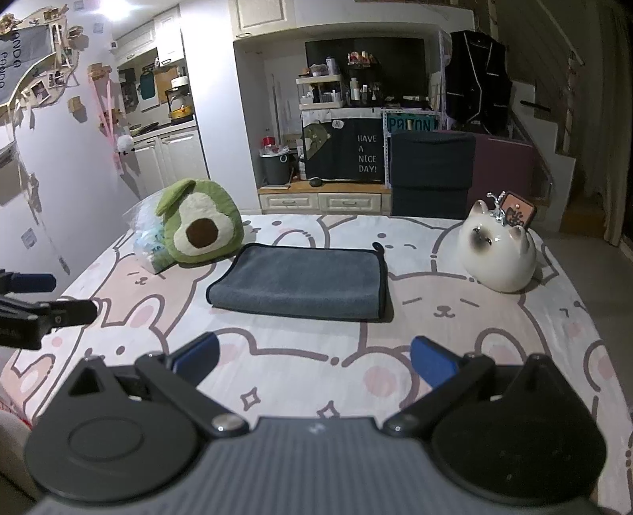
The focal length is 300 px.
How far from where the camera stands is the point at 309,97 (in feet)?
6.534

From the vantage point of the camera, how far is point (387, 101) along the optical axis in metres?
2.052

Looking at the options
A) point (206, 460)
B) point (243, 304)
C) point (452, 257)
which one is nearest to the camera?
point (206, 460)

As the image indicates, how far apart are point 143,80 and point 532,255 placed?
3.559 meters

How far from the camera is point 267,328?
0.449 m

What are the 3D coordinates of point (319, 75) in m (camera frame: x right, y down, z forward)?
(0.019, -1.341, 1.884)

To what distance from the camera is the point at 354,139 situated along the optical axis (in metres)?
2.072

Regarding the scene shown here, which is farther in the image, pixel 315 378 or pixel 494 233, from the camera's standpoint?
pixel 494 233

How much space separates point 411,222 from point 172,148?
2404 millimetres

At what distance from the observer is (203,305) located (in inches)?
19.98

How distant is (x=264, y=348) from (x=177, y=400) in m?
0.371

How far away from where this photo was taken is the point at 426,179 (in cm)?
121.5

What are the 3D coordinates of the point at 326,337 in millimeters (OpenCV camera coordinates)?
(14, 117, 426)

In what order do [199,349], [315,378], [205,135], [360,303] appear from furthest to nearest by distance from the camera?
[205,135] > [360,303] > [315,378] > [199,349]

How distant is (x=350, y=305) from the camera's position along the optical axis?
0.440 metres

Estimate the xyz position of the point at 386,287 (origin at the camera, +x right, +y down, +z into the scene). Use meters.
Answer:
(0.117, 0.051, 0.486)

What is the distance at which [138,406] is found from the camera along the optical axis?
54 millimetres

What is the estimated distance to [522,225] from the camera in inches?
17.04

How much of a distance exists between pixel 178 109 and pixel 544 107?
9.797 ft

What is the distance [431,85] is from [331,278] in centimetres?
212.0

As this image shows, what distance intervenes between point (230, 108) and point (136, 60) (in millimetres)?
1345

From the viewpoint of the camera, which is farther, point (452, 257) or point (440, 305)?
point (452, 257)
